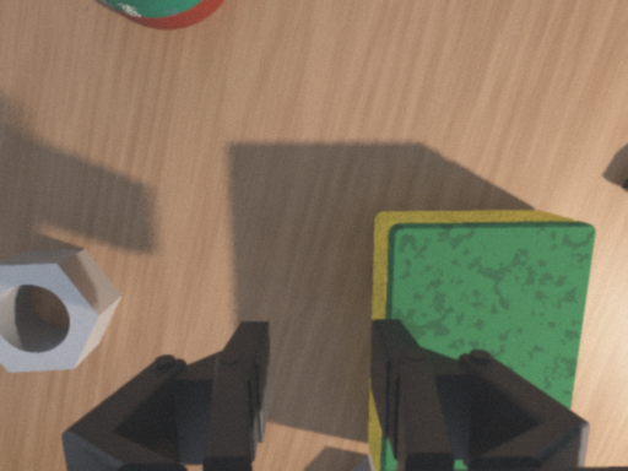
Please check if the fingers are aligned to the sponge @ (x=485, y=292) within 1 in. no
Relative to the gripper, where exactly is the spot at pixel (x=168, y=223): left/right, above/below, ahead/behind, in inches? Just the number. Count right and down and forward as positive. -2.2, -1.3, 1.6
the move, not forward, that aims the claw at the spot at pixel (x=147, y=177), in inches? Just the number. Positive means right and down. -2.5, -2.0
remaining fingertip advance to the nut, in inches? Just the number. 1.2
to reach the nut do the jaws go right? no
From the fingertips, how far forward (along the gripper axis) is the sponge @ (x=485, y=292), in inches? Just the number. 0.6
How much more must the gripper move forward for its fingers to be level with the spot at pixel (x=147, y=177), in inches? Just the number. 1.6
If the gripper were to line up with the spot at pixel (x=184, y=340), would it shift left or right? left
